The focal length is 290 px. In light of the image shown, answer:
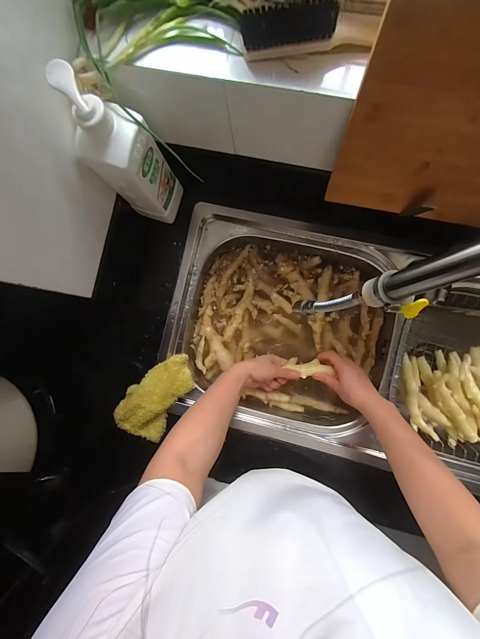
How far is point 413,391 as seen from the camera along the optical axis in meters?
0.570

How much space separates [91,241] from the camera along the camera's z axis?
1.523 feet

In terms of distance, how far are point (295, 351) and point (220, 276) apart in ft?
0.746

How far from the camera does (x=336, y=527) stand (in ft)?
1.079

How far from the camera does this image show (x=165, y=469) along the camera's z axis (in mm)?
357

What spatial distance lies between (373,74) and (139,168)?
0.300 meters

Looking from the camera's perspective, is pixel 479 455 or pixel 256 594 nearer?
pixel 256 594

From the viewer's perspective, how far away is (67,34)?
0.333 meters

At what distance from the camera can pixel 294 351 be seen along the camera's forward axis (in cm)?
60.7

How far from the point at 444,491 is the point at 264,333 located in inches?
14.84

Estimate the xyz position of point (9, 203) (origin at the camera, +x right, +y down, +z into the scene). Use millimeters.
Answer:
(-261, -132, 323)

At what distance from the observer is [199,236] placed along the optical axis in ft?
1.871

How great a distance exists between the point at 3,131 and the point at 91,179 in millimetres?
134

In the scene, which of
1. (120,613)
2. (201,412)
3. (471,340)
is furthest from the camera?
(471,340)

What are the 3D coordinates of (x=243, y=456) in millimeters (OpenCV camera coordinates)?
(6, 251, 524)

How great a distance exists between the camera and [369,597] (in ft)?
0.793

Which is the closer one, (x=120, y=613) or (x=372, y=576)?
(x=120, y=613)

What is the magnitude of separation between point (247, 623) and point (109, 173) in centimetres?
51.3

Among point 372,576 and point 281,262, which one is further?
point 281,262

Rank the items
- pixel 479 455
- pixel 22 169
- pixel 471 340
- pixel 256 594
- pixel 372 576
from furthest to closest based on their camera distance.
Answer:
pixel 471 340 → pixel 479 455 → pixel 22 169 → pixel 372 576 → pixel 256 594

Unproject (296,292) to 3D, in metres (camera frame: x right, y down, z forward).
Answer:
(0.120, -0.057, 0.604)

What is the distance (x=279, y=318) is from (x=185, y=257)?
9.08 inches

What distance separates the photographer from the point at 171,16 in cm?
33.4
